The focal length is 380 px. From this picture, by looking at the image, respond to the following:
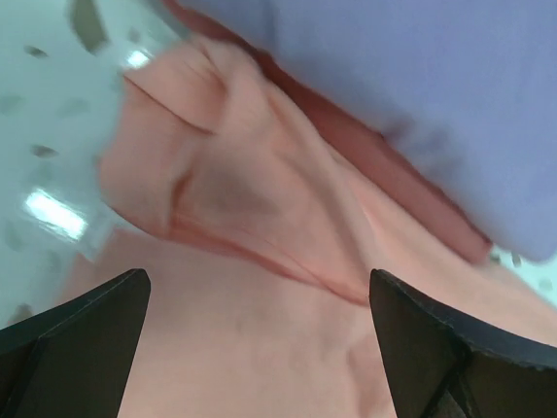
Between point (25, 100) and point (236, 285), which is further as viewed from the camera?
point (236, 285)

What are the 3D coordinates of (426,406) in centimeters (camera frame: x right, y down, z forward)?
(3.7, 5.0, 9.3)

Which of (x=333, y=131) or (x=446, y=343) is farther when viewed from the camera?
(x=333, y=131)

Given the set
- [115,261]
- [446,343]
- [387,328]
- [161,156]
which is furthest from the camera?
[115,261]

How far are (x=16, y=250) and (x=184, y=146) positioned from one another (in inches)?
3.66

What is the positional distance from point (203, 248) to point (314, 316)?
0.077 metres

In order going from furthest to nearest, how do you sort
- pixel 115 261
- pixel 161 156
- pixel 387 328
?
pixel 115 261
pixel 161 156
pixel 387 328

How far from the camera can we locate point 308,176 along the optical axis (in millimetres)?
181

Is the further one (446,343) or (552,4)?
(552,4)

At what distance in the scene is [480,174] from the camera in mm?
164

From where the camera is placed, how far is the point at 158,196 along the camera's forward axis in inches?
6.24

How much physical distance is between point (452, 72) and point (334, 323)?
5.68 inches

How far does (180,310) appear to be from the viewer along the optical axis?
0.196 m

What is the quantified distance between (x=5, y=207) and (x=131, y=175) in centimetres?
6.3

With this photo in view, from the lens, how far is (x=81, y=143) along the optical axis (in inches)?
6.75

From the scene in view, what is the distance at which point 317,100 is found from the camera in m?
0.166

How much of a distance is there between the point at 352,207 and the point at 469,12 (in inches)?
3.69

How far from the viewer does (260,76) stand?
14.9cm

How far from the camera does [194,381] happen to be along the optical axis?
0.206 meters

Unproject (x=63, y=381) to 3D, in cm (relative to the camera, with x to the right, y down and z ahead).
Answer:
(-5.0, 4.1, 8.7)

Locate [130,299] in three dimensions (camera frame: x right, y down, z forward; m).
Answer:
(-0.051, 0.031, 0.129)

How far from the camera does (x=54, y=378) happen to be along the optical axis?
84mm

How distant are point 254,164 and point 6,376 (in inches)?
4.52
